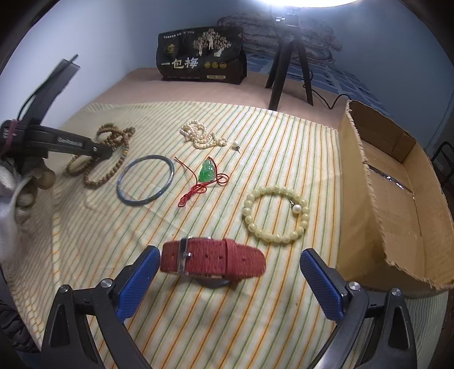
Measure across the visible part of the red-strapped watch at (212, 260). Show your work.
Real span ≈ 1.9 cm
Edges: (212, 278), (214, 239)
Span in the image = √((214 - 212)² + (278 - 239)²) = 39 px
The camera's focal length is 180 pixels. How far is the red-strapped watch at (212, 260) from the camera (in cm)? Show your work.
Distance from the camera = focal length · real span / span in the image = 180 · 1.9 / 39 = 8.8 cm
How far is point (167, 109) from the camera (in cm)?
26.8
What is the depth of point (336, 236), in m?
0.137
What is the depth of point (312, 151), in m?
0.202
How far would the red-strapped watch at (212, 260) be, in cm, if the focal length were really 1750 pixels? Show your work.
Distance from the camera = focal length · real span / span in the image = 1750 · 1.9 / 39 = 85.3 cm
